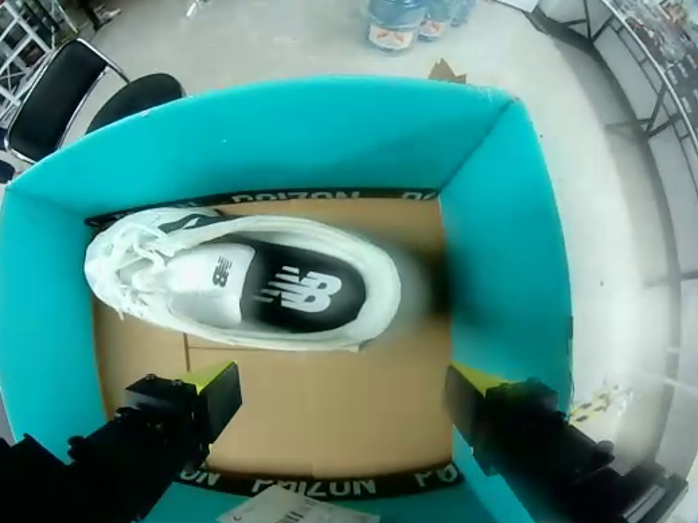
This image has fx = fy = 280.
[INFO] viewer distance to the spot at pixel 171,127: 12.5 cm
[INFO] distance camera to the spot at pixel 215,147: 15.6 cm
[INFO] lens-to-spot at pixel 468,121 distance: 13.8 cm
[INFO] true distance the spot at pixel 171,127 to the spot at pixel 468,121: 16.9 cm
[INFO] distance camera to the spot at pixel 149,296: 14.7 cm
[INFO] depth margin the spot at pixel 468,291 over the spot at pixel 296,153: 3.6 cm
